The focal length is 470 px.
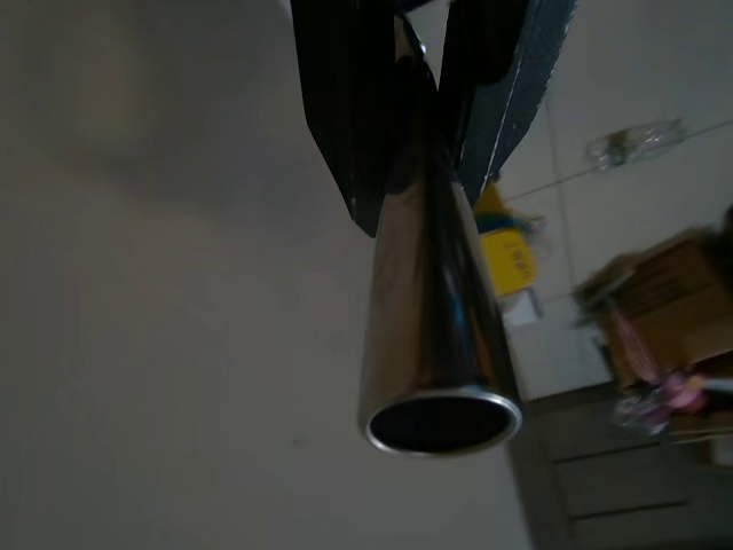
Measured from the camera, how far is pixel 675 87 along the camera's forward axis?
2.858 feet

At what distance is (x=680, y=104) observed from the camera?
0.89 metres
